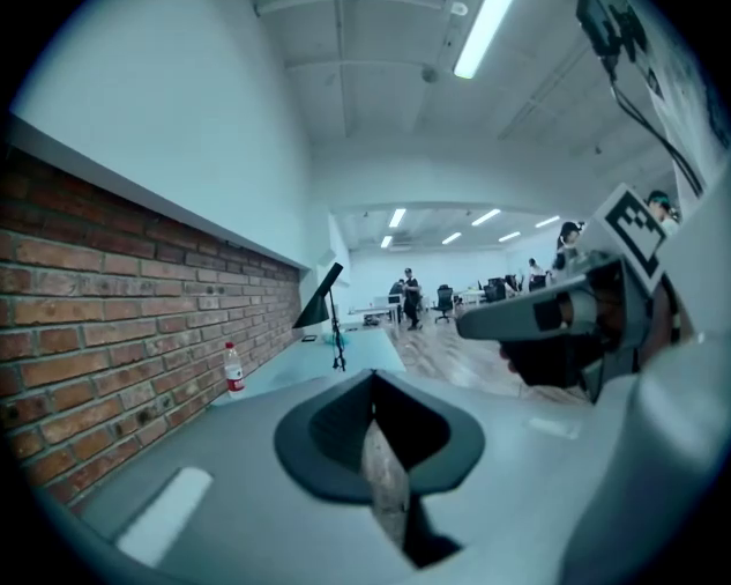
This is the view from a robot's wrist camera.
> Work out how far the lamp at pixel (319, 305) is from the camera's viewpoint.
0.66 m.
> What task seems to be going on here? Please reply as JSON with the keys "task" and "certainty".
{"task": "using a gripper to hold or handle a small, pale, elongated object at a table", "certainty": "medium"}
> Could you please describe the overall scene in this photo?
The photo shows a bright, open office-like room through a wide-angle lens, with a brick wall on the left and a pale table running alongside it. A dark gripper is in the foreground, and a plastic bottle and a black desk lamp stand beyond it. Several people, desks and office chairs can be seen in the background under long ceiling lights.
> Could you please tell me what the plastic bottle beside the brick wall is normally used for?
It is normally used for holding a drink.
